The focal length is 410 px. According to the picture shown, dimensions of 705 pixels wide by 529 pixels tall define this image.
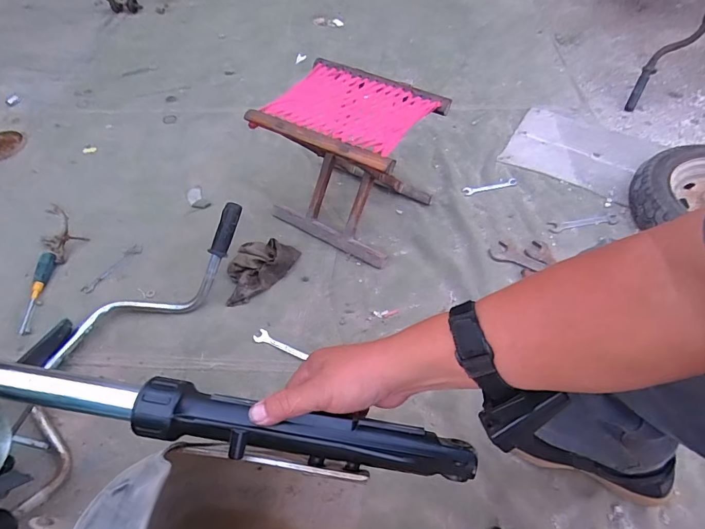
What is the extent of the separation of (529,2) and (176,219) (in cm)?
149.1

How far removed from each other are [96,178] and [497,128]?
3.721 ft

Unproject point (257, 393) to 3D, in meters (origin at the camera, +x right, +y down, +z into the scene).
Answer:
(-0.175, 0.238, 0.749)

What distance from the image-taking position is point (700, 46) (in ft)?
3.99

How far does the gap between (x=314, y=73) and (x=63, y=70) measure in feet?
4.16

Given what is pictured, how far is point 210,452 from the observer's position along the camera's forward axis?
13.47 inches

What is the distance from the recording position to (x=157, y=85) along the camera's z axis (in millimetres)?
1430

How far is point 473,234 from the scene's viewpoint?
3.099 feet

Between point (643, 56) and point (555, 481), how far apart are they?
1.34m

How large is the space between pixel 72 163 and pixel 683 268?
141.0cm

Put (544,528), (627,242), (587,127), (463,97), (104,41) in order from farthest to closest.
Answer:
(104,41) → (463,97) → (587,127) → (544,528) → (627,242)

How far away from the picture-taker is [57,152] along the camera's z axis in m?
1.21

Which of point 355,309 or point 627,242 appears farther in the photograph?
point 355,309

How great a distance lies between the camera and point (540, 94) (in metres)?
1.22

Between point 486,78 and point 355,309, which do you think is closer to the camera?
point 355,309

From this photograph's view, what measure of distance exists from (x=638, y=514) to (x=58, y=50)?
7.461 feet

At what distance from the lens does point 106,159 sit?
3.900 ft

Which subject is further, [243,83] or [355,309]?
[243,83]

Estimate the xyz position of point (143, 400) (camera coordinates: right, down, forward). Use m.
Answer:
(-0.174, 0.113, 0.338)

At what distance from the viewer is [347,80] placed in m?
0.85

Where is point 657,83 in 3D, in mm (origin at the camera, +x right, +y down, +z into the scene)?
(874, -518, 1166)

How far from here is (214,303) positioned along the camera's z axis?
0.88 meters

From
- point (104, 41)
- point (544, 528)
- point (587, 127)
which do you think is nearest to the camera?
point (544, 528)
